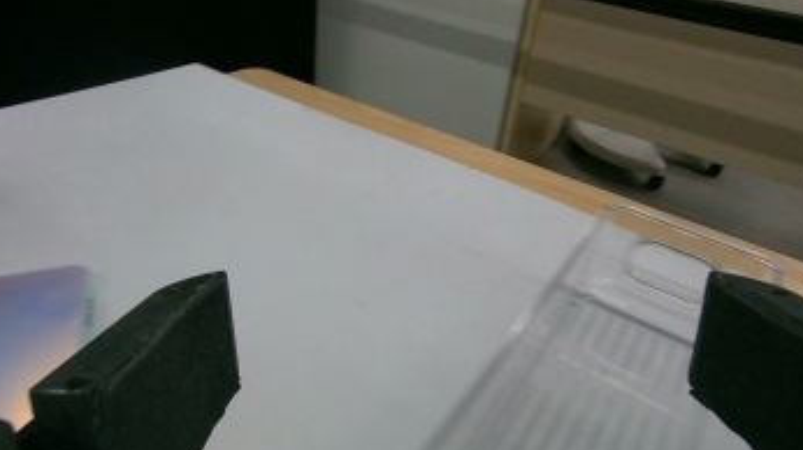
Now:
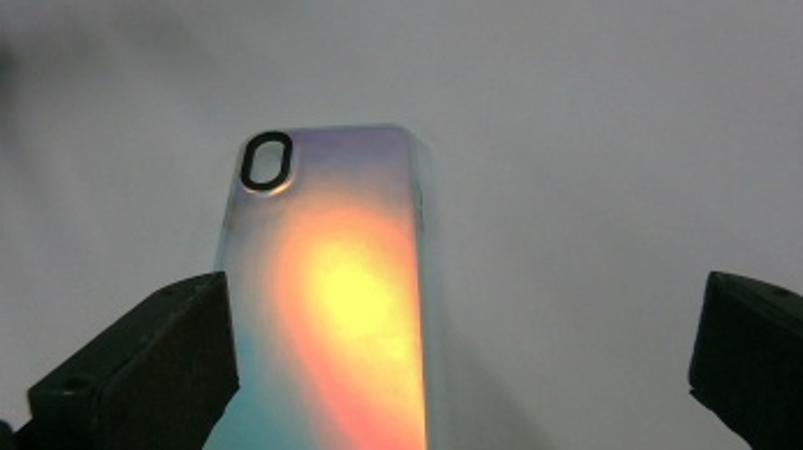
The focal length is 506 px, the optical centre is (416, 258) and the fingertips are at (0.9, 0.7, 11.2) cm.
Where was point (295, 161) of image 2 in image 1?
out of view
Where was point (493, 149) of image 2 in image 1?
[152, 272]
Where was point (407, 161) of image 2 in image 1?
[82, 286]
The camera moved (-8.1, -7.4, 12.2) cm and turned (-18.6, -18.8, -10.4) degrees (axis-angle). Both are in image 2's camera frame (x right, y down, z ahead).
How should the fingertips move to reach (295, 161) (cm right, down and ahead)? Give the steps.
Match in image 1: out of view, so can't triangulate
Depth ≈ 21.0 cm
Right of the camera = (x − centre x) × depth ÷ focal length = (295 − 416) × 21.0 ÷ 506 = -5.0 cm
Down from the camera = (y − centre y) × depth ÷ focal length = (161 − 258) × 21.0 ÷ 506 = -4.0 cm
Offset = (right, down, depth) − fingertips = (-5.0, -4.0, 21.0) − (0.9, 0.7, 11.2) = (-5.9, -4.7, 9.8) cm
Would closing now pinch that exact spot? no
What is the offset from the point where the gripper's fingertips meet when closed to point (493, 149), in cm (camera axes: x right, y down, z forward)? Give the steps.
Match in image 1: (152, 272)
Lens distortion: small
With the camera's turn undone = (152, 272) rotated by (18.6, 18.8, 10.4) degrees = (346, 78)
Disparity in x = 346 − 493 = -147 px
Pixels from centre = 346 − 416 = -70 px
Depth = (focal length × move right − pixels from centre × move ahead) ÷ disparity = (506 × (-8.1) − (-70) × 12.2) ÷ (-147) = (-4098.6 − (-854)) ÷ (-147) = -3244.6 ÷ (-147) = 22.1 cm
Right of the camera = (x − centre x) × depth ÷ focal length = (493 − 416) × 22.1 ÷ 506 = 3.4 cm
Down from the camera = (y − centre y) × depth ÷ focal length = (149 − 258) × 22.1 ÷ 506 = -4.8 cm
Offset = (right, down, depth) − fingertips = (3.4, -4.8, 22.1) − (0.9, 0.7, 11.2) = (2.5, -5.5, 10.9) cm
Would closing now pinch that exact spot? no
